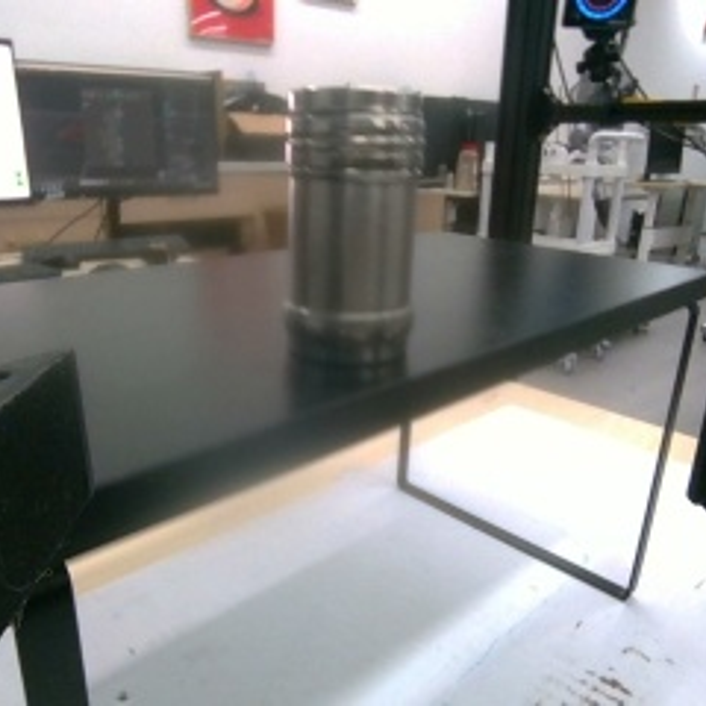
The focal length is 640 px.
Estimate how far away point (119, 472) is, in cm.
13.4
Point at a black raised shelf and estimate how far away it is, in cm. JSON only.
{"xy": [142, 354], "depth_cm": 20.5}
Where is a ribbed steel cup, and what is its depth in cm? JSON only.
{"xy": [354, 222], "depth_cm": 18.2}
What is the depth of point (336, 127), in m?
0.175
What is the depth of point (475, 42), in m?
3.931
